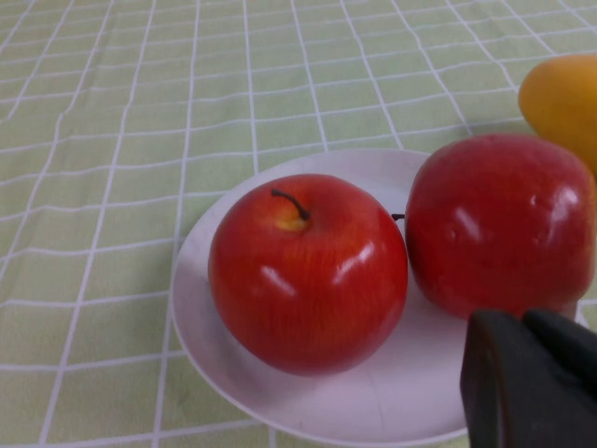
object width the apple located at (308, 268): 0.08 meters
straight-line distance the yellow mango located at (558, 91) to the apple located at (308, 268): 0.20 meters
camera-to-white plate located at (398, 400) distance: 0.23 meters
